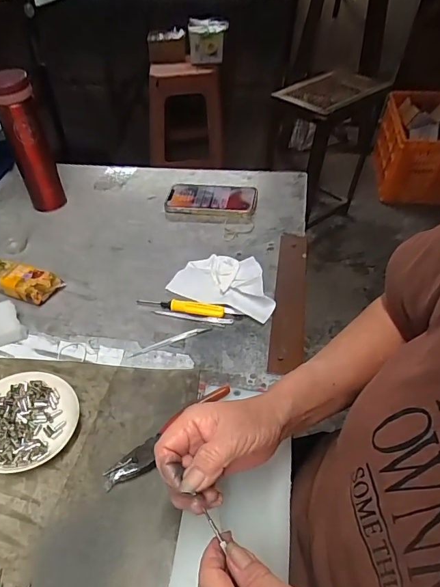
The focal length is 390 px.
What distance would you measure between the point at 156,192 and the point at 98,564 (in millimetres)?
587

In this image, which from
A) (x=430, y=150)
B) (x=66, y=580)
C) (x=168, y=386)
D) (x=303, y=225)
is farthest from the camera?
(x=430, y=150)

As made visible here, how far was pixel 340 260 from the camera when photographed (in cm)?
155.3

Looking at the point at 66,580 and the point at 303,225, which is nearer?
the point at 66,580

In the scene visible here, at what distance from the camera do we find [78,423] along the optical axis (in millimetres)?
386

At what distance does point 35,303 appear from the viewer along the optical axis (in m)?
0.512

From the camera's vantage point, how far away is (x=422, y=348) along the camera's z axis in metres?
0.273

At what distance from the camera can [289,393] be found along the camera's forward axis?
316mm

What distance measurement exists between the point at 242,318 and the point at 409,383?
0.266 meters

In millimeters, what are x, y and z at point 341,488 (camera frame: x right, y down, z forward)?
(87, 141, 268)

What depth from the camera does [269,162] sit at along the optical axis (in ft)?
7.336

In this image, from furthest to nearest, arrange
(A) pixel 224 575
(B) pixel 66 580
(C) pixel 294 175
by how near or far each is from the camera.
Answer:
(C) pixel 294 175 → (B) pixel 66 580 → (A) pixel 224 575

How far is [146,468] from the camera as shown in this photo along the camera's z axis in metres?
0.345

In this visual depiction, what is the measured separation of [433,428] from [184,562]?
209 mm

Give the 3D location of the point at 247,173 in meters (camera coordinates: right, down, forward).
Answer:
(0.040, -0.190, 0.744)

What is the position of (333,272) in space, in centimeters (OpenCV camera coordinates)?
(39.7, -5.1, 153.0)

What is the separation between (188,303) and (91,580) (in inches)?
13.03

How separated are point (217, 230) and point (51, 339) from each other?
30.0 cm

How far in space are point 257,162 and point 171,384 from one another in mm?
1945

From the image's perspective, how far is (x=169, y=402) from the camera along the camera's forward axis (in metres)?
0.408

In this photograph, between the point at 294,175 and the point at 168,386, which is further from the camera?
the point at 294,175

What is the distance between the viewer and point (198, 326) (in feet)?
1.620

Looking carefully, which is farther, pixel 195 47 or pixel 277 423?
pixel 195 47
